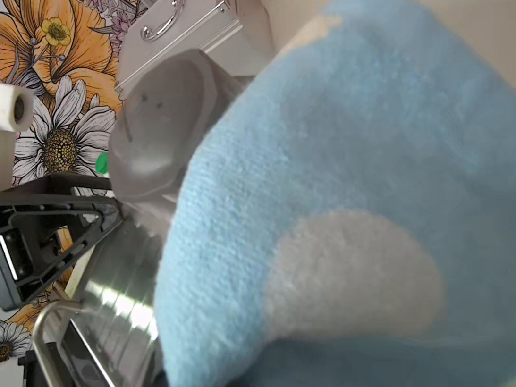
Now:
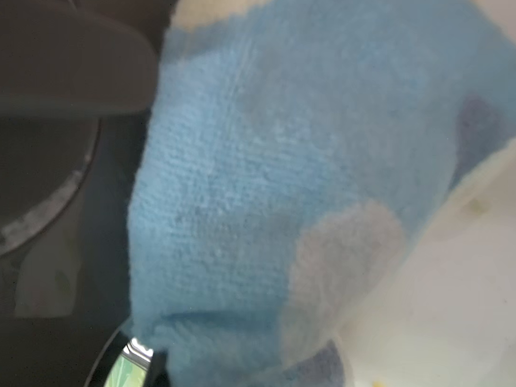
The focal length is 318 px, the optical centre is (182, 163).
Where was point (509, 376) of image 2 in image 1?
out of view
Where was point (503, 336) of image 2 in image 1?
out of view
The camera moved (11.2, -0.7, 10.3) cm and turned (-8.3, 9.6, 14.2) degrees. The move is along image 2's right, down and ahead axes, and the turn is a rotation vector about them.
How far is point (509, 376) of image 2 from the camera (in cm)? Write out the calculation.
Same point in image 1: out of view, so can't triangulate
Depth by eye ≈ 16.3 cm
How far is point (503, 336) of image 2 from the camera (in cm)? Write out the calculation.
Same point in image 1: out of view, so can't triangulate
Depth by eye ≈ 16.6 cm
